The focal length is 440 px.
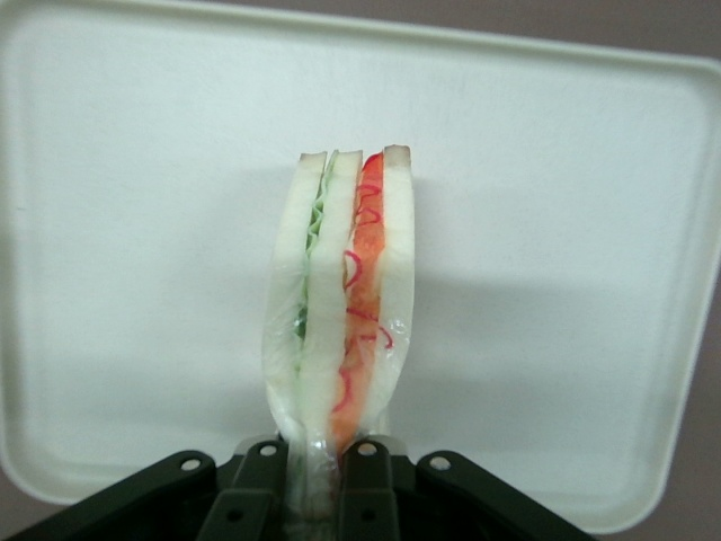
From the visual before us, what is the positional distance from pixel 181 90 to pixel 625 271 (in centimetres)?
25.4

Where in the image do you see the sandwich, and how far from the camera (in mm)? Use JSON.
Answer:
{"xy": [344, 316], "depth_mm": 132}

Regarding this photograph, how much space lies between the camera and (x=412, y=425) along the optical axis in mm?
252

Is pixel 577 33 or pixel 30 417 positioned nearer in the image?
pixel 577 33

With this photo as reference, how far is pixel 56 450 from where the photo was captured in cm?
25.1

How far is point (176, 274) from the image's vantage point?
0.769ft

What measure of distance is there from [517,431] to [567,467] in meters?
0.041

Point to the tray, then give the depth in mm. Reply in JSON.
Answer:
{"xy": [135, 225], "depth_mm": 229}

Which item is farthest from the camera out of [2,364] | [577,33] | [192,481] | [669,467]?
[669,467]

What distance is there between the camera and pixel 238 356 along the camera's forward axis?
24.4 centimetres

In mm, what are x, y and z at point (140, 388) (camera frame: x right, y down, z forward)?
(-126, 63, 246)

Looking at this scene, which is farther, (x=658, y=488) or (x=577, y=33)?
(x=658, y=488)

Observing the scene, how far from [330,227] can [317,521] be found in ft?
0.285

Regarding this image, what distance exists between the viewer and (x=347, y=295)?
134 mm

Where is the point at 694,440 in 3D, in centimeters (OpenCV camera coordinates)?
(20.0, 9.9, 26.3)

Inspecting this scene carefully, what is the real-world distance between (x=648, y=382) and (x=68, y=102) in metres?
0.351

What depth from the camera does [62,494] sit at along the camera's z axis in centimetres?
25.1

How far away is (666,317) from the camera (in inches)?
9.75

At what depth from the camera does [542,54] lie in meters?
0.219
